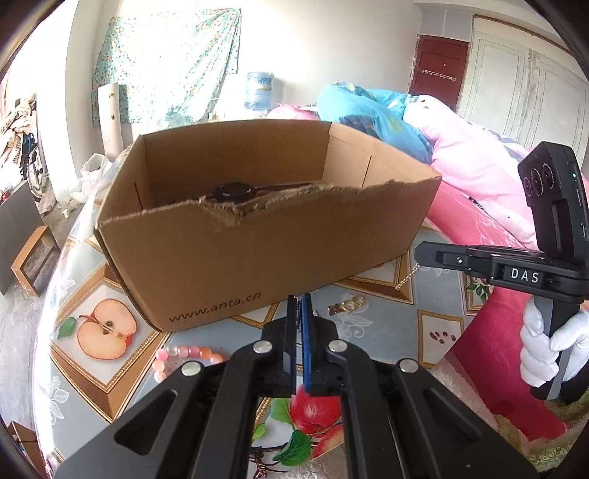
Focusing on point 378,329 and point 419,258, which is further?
point 378,329

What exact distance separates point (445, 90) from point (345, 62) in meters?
1.297

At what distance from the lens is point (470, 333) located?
0.185 m

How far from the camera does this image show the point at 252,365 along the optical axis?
0.225 feet

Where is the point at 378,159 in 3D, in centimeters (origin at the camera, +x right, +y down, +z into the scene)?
(11.2, -11.9, 27.2)

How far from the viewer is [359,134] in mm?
288

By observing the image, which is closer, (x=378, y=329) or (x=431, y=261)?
(x=431, y=261)

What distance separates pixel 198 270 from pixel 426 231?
0.313 metres

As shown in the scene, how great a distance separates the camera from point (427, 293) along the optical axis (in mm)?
227

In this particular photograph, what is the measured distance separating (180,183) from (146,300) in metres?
0.214

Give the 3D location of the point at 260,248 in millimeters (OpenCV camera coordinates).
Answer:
(-21, 0, 140)

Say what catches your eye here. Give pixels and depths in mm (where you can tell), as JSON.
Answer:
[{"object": "thin chain", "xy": [408, 277]}, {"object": "watch", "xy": [235, 192], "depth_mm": 303}, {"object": "bead bracelet", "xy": [183, 355]}, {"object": "pink quilt", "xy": [475, 162], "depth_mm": 382}, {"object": "table", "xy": [434, 324], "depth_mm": 195}]

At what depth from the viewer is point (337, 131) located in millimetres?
325

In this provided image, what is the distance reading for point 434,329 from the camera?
0.190 metres

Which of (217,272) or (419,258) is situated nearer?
(217,272)

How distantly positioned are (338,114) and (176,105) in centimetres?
173.6

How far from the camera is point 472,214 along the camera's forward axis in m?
0.344

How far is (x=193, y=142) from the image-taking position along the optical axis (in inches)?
10.11
